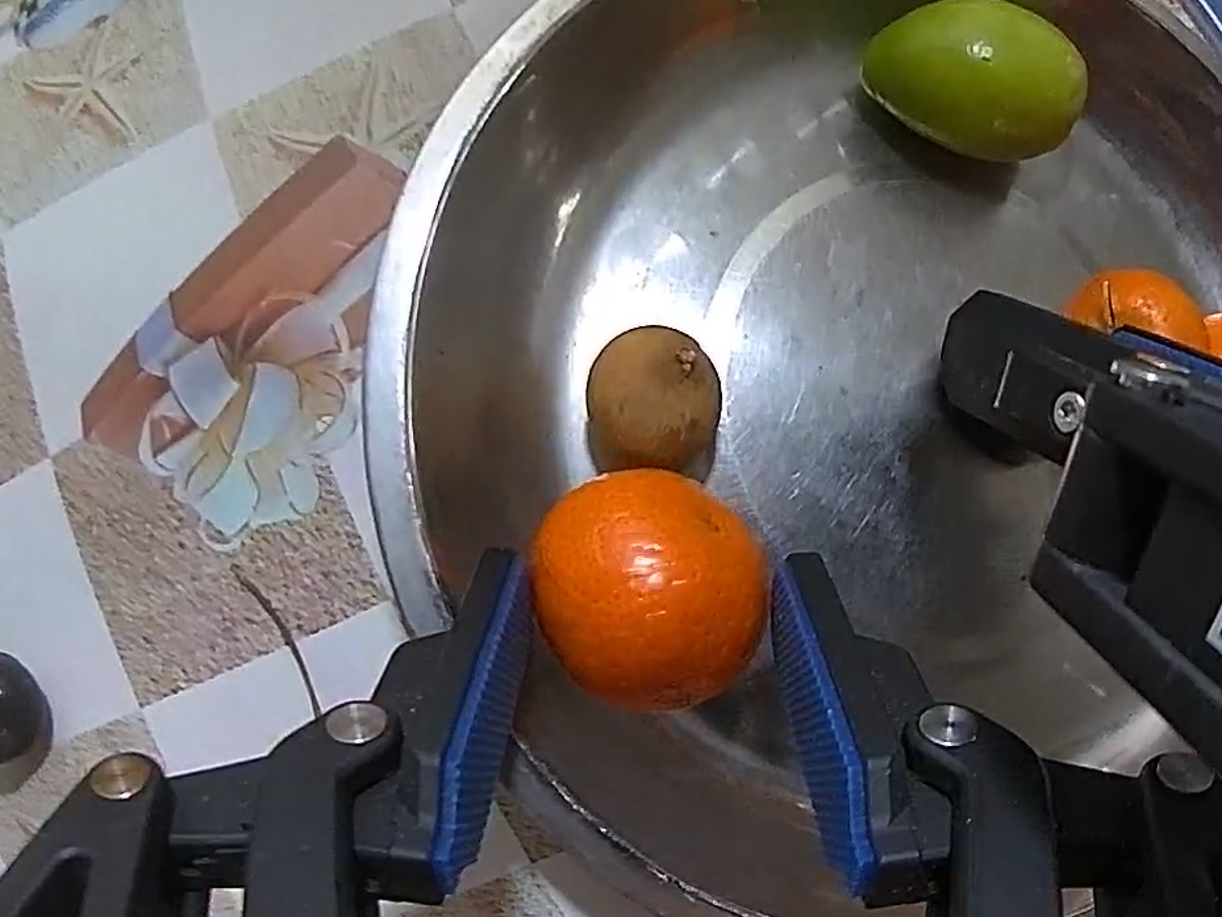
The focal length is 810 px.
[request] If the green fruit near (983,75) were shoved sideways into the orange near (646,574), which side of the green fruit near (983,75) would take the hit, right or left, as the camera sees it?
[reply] left
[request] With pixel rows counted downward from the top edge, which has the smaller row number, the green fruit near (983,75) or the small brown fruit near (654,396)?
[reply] the green fruit
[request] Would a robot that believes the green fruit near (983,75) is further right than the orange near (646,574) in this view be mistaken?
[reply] no
